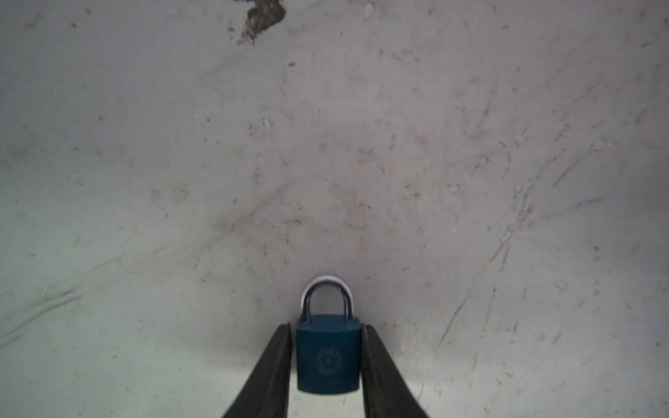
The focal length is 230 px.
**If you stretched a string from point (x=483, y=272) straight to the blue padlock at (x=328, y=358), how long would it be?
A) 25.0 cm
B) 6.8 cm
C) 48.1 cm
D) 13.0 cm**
B)

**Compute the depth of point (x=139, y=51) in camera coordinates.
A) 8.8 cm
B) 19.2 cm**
A)

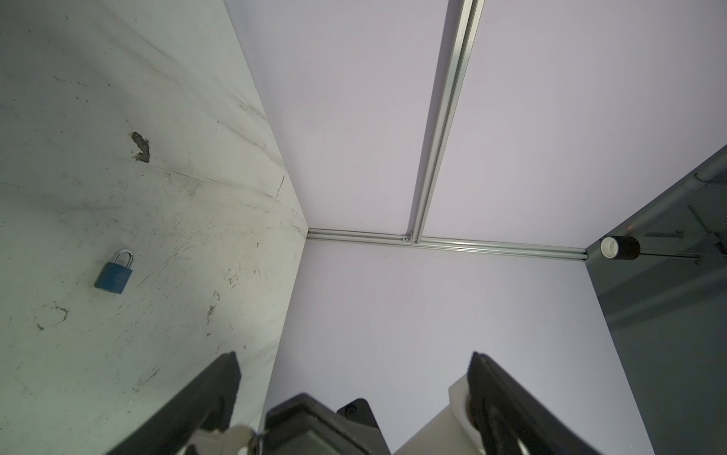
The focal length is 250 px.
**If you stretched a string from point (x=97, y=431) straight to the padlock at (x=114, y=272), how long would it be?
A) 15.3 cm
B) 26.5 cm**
A)

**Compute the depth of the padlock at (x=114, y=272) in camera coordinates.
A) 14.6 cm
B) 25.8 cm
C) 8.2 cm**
B)

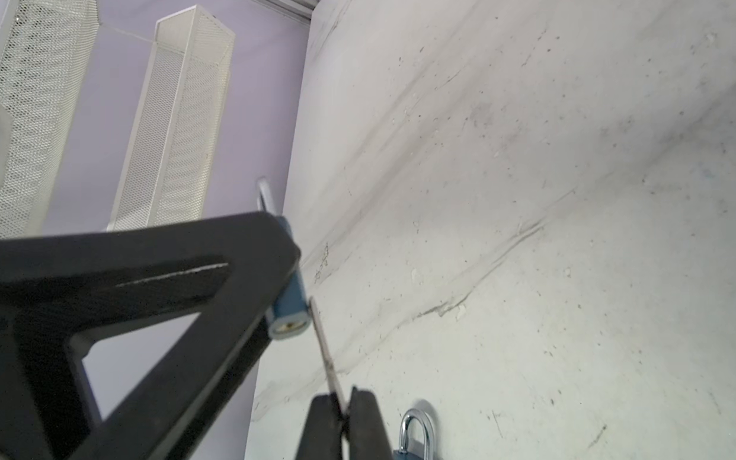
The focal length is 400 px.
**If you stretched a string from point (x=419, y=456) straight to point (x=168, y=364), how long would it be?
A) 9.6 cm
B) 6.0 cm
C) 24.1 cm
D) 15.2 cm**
C)

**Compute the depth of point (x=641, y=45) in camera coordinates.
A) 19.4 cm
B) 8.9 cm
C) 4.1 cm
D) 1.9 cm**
A)

